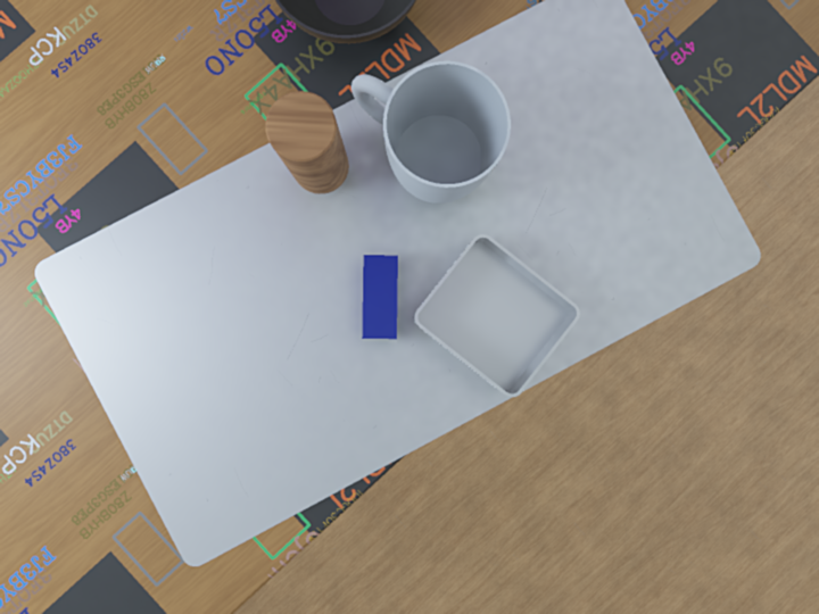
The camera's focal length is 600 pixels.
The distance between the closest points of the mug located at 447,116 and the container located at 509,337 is 26 mm.
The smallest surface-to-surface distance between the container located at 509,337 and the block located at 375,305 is 11 mm.
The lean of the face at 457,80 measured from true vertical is 1°.
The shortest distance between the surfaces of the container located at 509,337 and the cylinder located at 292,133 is 92 mm.
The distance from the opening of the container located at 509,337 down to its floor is 22 mm.
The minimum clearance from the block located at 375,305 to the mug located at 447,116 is 40 mm.
